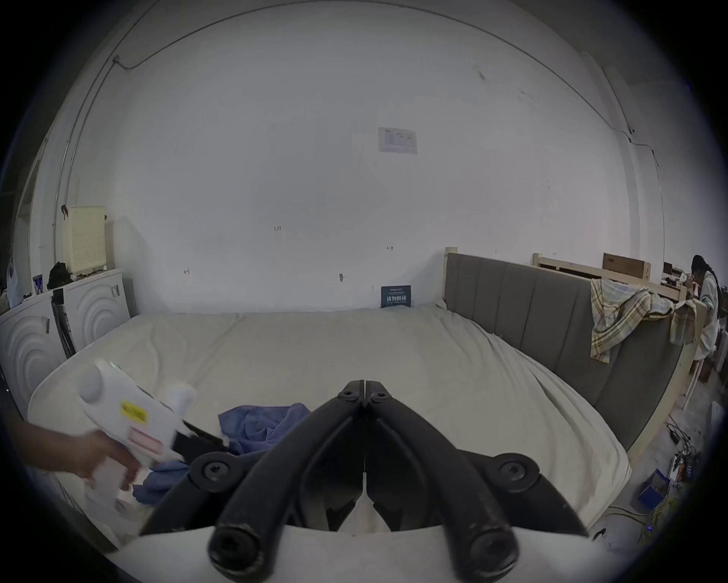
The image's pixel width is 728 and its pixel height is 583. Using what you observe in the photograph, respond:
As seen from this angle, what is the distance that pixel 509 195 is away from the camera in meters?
1.182

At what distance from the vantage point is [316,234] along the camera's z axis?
1105mm

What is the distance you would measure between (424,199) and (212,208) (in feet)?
4.043

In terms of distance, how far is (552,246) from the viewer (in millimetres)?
1318

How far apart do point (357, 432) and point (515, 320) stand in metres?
0.718

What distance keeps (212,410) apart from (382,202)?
3.795ft

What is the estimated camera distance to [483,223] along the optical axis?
3.954ft

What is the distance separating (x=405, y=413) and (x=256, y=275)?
3.969 ft

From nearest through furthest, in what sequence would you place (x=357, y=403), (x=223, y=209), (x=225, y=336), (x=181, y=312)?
(x=357, y=403) < (x=225, y=336) < (x=223, y=209) < (x=181, y=312)

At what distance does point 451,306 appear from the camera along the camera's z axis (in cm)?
106.6

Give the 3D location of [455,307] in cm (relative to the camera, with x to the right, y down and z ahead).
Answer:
(45.9, 7.9, 102.1)

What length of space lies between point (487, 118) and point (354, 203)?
1.200 metres

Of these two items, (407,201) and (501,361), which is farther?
(407,201)

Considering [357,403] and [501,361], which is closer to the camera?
[357,403]

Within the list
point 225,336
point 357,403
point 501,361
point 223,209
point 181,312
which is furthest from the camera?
point 181,312

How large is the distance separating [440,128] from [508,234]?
33.04 inches

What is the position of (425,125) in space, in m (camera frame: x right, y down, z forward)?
(0.372, -1.009, 1.020)

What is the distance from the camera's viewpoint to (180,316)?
37.67 inches

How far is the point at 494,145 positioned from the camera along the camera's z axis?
3.568 ft

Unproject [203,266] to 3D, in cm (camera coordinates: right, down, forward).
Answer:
(-95.7, -15.3, 104.9)

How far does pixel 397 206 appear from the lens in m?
1.123

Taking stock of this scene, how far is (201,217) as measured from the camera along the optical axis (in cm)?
98.4

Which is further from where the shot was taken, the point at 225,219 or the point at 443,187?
the point at 443,187
